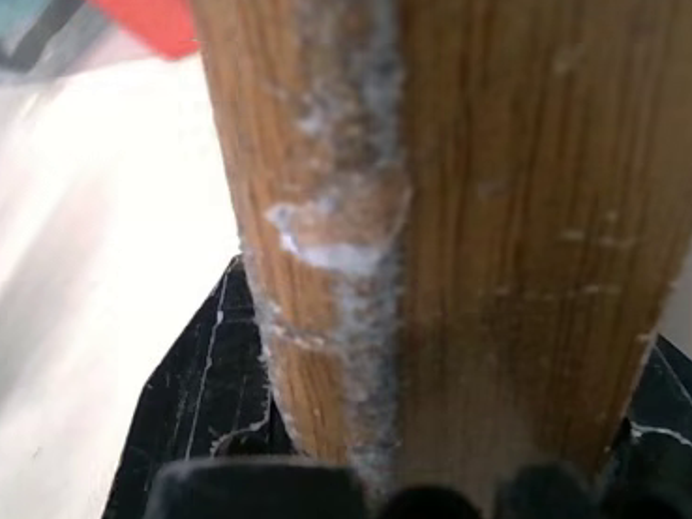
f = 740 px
> How far is the spot at (79, 160) from where the picture was taken? (in centimeters)
34.3 centimeters.
> Can you tell how far the spot at (53, 154) is from the camera? (in centimeters)
36.7 centimeters.
> Let me know the depth of the spot at (257, 141). (in centimeters)
6.0 centimeters.
> Tell me how far into the scene the spot at (606, 418) sits, measured from the camera. (in centimeters)
6.7 centimeters.
> Tell me how far into the scene the spot at (42, 308) sits, measured from the camera. (in centimeters)
28.2 centimeters.
> How far away does the spot at (66, 88) sit from the point where this was shot? (in centimeters)
40.5 centimeters.
> the depth at the spot at (586, 441)? (in centimeters)
6.9 centimeters.
